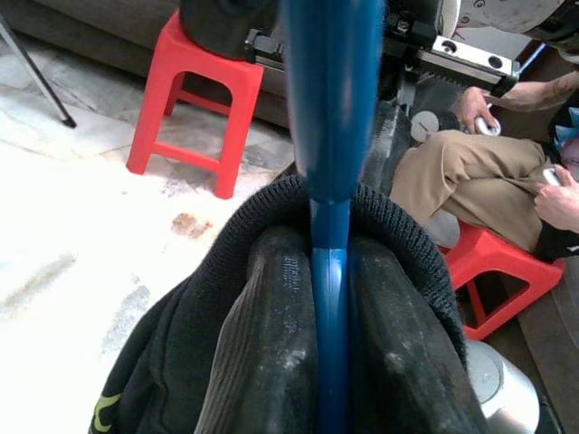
I'd like to know the width of the stool leg at pixel x=159, y=80. About 6.2 cm.
For the log: distance between the blue shaft at pixel x=335, y=35 and the stool leg at pixel x=159, y=80? About 104.2 cm.
